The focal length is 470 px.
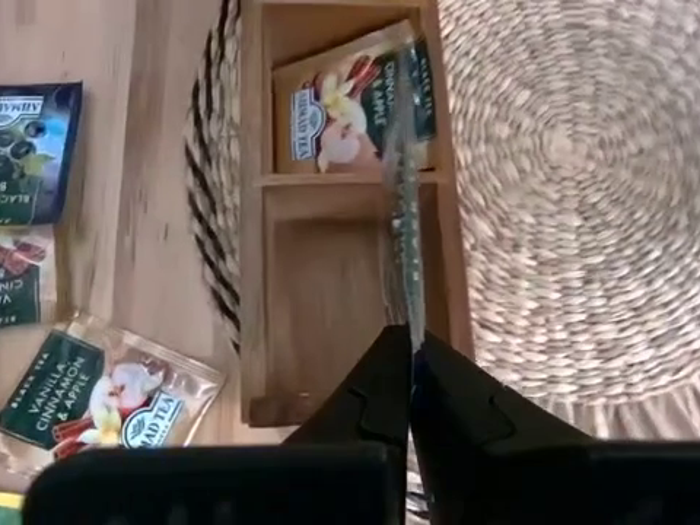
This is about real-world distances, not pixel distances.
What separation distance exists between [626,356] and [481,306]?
7.2 cm

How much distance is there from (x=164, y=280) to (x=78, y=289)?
0.121ft

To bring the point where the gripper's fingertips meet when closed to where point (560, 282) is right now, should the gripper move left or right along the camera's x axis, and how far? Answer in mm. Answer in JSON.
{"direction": "right", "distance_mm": 84}

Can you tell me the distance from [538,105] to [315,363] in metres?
0.17

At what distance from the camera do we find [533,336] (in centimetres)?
21.1

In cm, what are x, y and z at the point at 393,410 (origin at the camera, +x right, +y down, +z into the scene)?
(0.6, 2.1, 6.7)

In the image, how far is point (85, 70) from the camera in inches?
9.24

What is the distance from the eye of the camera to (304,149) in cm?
20.1

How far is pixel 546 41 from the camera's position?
24.7cm

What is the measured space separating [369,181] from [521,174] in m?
0.10

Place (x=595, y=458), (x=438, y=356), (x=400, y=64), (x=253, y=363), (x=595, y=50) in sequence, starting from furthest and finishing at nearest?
(x=595, y=50) > (x=400, y=64) > (x=253, y=363) > (x=438, y=356) > (x=595, y=458)

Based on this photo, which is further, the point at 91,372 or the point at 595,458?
the point at 91,372

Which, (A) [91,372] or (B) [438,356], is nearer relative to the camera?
(B) [438,356]

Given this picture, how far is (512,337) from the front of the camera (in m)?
0.21

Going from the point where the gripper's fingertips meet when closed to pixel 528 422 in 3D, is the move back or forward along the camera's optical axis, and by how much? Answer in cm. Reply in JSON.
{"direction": "back", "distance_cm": 4.6}

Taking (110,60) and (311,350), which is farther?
(110,60)

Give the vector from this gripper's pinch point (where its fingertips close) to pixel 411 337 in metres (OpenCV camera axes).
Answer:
(-0.002, -0.004, -0.012)

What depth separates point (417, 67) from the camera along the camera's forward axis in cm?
18.4

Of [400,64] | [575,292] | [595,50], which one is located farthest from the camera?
[595,50]

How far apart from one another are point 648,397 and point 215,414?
193mm

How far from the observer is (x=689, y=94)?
0.25 m

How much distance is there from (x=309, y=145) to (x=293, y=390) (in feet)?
0.33

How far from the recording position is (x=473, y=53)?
0.799 ft

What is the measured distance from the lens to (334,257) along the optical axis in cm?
20.5

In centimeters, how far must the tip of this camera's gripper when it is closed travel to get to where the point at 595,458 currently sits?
7.4

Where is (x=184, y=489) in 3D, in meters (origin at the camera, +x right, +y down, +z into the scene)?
(-0.012, 0.017, 0.035)

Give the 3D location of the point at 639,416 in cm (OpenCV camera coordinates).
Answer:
(13.1, 7.0, 20.7)
